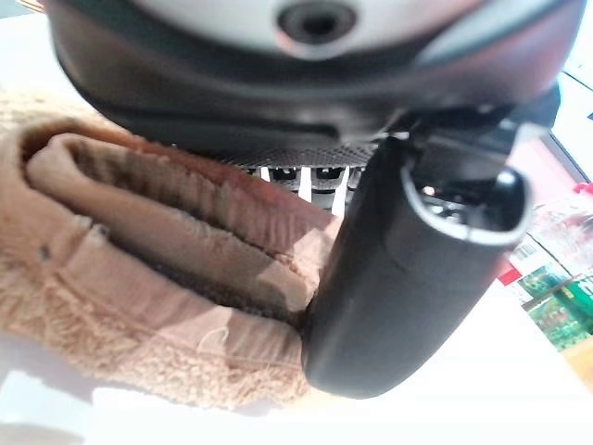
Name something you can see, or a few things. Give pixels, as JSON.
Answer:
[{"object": "cloth", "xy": [140, 307]}]

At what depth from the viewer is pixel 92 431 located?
0.092 m

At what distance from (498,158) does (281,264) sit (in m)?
0.064

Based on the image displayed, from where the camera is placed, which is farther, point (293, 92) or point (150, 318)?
point (150, 318)

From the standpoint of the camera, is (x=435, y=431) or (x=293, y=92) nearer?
(x=293, y=92)

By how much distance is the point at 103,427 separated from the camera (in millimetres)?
94

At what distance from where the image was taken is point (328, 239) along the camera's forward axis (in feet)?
0.310

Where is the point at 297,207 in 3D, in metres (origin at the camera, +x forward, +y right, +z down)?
(0.096, -0.004, -0.010)

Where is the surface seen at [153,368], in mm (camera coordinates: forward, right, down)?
(88, -50, 42)

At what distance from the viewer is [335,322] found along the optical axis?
0.081 m

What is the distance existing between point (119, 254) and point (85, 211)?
0.052ft

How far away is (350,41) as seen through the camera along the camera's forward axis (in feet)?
0.143

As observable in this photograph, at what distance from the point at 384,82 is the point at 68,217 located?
0.089 m

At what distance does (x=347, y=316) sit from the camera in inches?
3.04

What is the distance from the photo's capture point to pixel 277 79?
50 mm

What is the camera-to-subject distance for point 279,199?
0.093 meters

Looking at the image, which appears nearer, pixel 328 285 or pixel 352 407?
pixel 328 285
